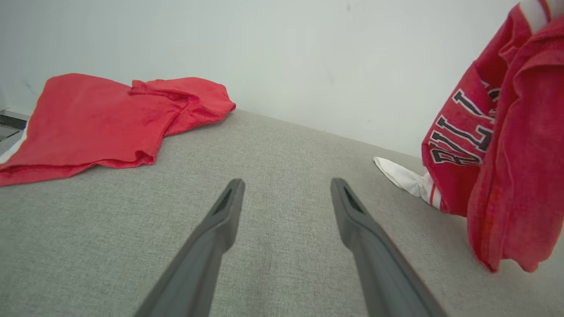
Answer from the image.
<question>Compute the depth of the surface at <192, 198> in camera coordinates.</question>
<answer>7.9 in.</answer>
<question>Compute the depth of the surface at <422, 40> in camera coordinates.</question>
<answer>20.4 in.</answer>
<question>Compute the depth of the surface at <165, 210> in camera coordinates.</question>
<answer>7.2 in.</answer>
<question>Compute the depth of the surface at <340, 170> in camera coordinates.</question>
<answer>11.9 in.</answer>
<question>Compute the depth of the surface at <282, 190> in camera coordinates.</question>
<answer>9.4 in.</answer>
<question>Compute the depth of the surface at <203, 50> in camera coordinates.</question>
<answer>21.0 in.</answer>
